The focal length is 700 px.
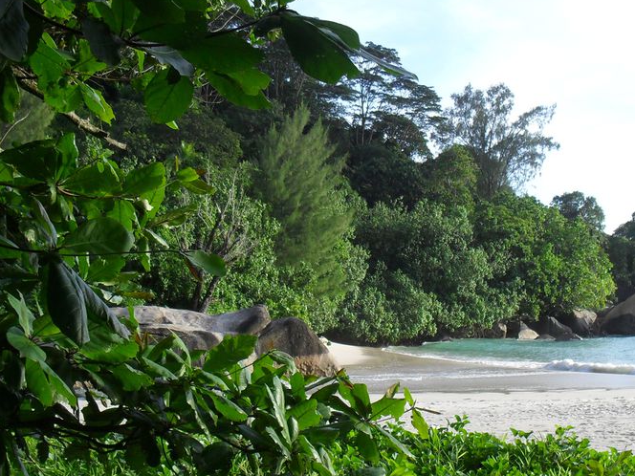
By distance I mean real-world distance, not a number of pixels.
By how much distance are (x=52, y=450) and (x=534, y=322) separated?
2719 centimetres

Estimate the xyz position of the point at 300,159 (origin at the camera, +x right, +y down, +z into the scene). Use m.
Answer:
(-0.47, -2.34, 21.08)

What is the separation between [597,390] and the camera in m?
10.0

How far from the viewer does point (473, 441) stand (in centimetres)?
365

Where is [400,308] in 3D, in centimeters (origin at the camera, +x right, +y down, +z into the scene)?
(270, 228, 2269)

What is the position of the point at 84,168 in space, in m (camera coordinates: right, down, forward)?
(-0.34, -0.10, 1.06)

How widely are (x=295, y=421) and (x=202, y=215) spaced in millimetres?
13320

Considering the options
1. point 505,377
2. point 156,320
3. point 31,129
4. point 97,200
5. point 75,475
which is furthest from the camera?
point 31,129

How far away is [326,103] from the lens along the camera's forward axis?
35.3 m

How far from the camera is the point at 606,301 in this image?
3396 centimetres

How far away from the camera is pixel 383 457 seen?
9.09 ft

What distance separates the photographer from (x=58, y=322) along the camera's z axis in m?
0.67

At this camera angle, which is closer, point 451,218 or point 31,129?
point 31,129

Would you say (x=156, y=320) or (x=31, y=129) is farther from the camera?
(x=31, y=129)

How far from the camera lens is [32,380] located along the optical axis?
94cm

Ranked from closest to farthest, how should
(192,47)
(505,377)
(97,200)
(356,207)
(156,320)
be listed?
1. (192,47)
2. (97,200)
3. (156,320)
4. (505,377)
5. (356,207)

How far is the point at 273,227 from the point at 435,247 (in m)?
9.16

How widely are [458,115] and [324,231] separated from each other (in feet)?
69.1

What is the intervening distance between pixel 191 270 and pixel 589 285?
30.4m

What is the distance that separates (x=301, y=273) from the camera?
737 inches

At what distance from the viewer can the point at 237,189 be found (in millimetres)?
17610

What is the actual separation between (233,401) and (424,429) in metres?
0.30

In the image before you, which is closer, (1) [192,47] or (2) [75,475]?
(1) [192,47]
